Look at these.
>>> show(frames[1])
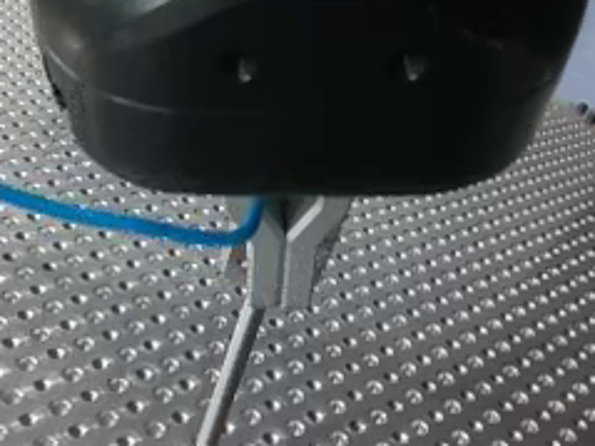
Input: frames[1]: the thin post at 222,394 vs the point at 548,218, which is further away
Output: The point at 548,218.
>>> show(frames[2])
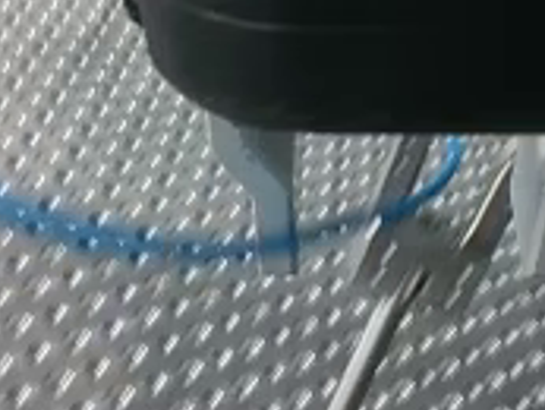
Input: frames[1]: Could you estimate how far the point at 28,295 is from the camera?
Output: Approx. 0.352 metres.
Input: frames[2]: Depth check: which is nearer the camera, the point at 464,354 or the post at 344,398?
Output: The post at 344,398.
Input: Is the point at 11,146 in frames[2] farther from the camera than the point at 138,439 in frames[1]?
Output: Yes.
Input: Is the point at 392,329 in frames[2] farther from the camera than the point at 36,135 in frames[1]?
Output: No.
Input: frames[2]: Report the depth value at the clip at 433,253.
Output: Approx. 0.218 metres.
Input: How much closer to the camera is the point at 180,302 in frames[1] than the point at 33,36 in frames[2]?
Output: 0.117 metres.
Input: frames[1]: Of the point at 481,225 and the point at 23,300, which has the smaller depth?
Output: The point at 23,300.
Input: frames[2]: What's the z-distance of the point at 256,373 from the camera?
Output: Approx. 0.348 metres.
